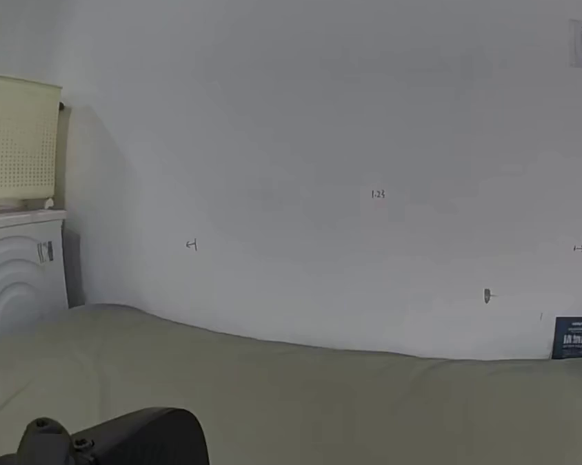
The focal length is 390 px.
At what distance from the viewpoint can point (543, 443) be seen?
0.56 meters

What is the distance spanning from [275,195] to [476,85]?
69.0cm

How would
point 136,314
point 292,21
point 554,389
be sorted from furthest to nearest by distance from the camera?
point 136,314 → point 292,21 → point 554,389

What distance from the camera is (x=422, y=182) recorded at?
3.497ft

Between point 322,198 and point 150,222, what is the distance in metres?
0.67

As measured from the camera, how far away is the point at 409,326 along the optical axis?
1.12 metres

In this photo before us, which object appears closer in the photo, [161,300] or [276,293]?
[276,293]

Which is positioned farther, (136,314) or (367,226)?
(136,314)

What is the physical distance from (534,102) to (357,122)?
52.6 cm

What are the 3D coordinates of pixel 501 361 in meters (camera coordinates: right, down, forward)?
(0.572, 0.379, 0.956)

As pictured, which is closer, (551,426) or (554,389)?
(551,426)

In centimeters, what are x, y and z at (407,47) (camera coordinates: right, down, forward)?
(31.2, -55.1, 104.0)

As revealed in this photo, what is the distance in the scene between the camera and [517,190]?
96.7 centimetres

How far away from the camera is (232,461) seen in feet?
2.07

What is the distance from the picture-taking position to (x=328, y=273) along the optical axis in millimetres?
1192

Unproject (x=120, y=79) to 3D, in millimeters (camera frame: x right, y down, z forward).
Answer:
(-719, -576, 1446)

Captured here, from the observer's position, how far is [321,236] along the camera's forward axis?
3.900 feet

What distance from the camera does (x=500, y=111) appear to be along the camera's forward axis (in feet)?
3.16

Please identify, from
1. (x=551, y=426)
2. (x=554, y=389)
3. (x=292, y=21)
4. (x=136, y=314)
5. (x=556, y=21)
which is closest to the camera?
(x=551, y=426)

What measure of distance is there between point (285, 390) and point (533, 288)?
0.75 metres

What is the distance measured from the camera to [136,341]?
1.16 metres

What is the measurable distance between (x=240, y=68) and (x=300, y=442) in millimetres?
1088

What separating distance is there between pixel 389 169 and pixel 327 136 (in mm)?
213
